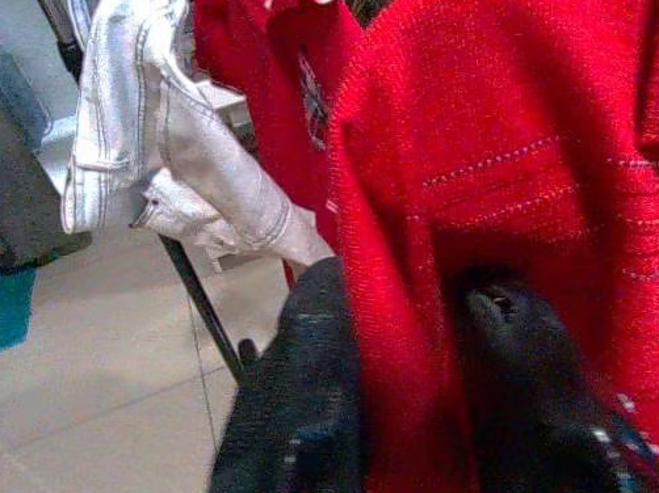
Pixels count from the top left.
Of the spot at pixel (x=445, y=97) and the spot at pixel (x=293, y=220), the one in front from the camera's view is the spot at pixel (x=445, y=97).
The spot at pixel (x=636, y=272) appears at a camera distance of 0.07 meters.
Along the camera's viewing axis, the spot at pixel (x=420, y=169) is 0.07 meters out.
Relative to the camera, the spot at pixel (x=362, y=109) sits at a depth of 0.07 meters.
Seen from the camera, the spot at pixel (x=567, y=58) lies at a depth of 0.07 meters.
